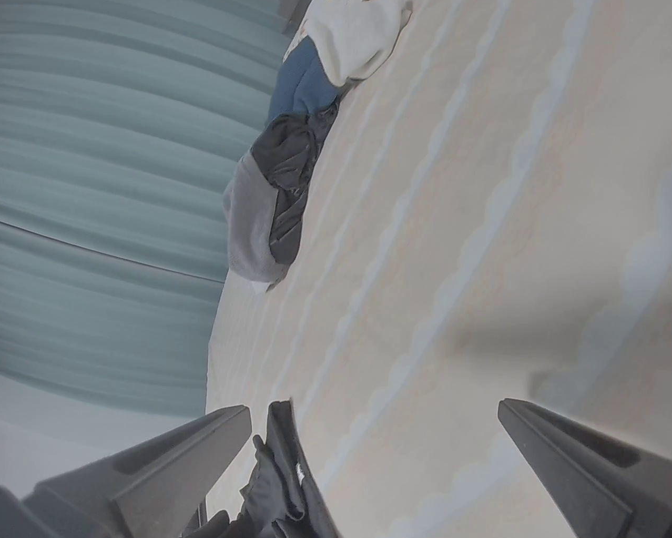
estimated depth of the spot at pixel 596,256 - 3.0 inches.
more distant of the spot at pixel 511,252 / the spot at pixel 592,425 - The spot at pixel 511,252.
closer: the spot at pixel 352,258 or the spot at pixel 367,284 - The spot at pixel 367,284.
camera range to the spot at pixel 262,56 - 48.1 inches.
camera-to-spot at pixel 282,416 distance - 11.1 inches.
